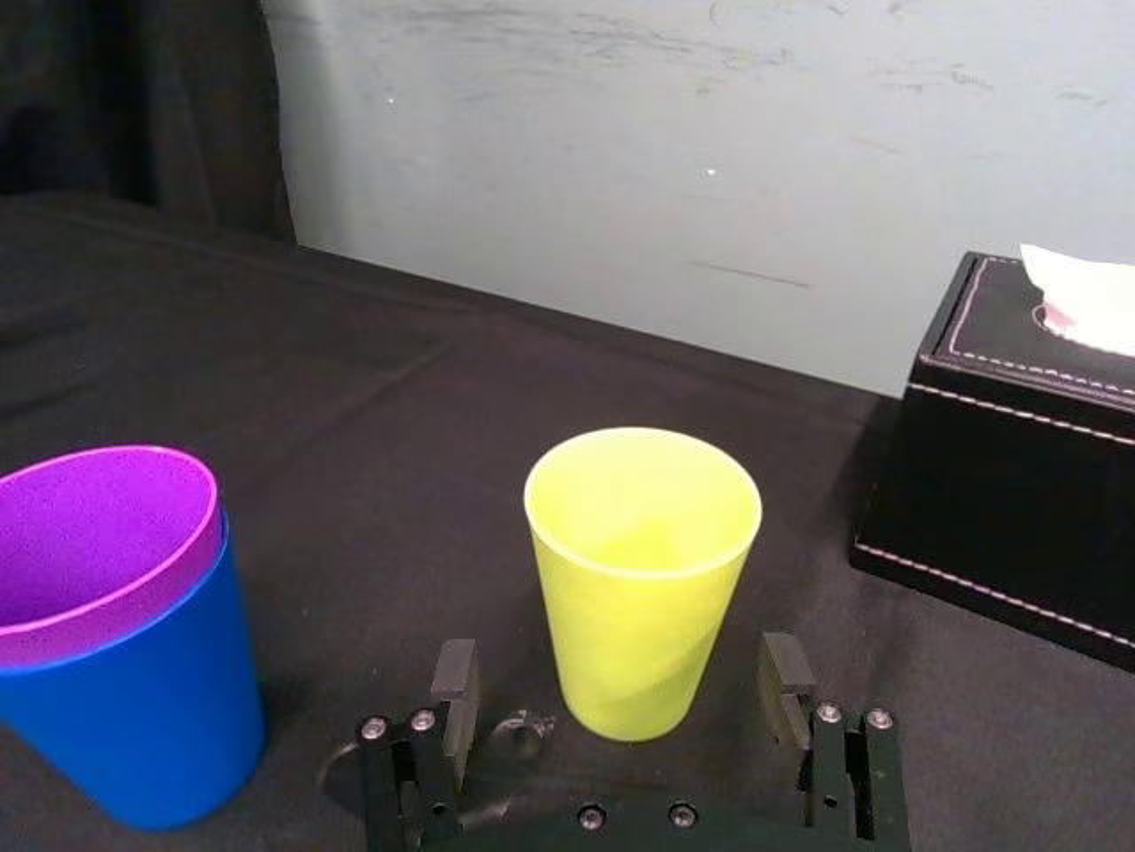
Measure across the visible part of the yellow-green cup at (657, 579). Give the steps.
True size ≈ 9.1 cm
Opposite edges: (627, 428), (684, 715)
Size in the image = √((684 − 627)² + (715 − 428)²) = 293 px
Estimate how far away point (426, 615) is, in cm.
25.8
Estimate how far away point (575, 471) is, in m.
0.21
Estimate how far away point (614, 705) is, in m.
0.20
